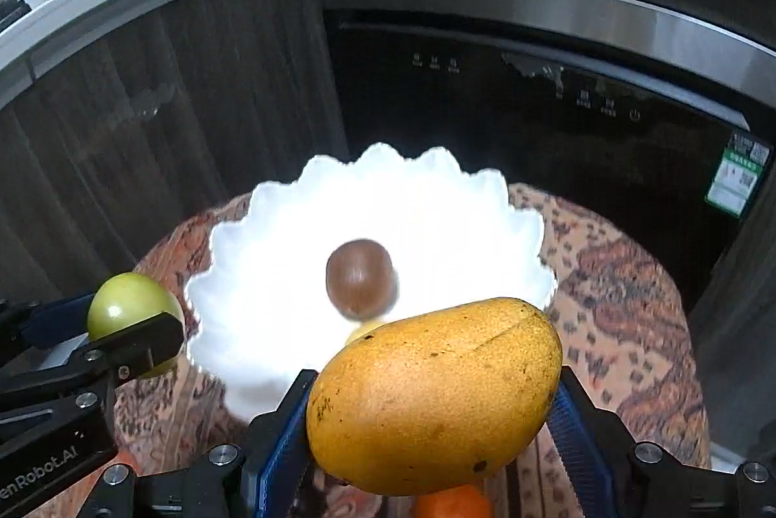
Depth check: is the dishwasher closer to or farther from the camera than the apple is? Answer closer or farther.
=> farther
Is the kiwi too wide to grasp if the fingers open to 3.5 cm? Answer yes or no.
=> yes
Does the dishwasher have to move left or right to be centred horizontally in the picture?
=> left
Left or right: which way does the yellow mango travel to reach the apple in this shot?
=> left
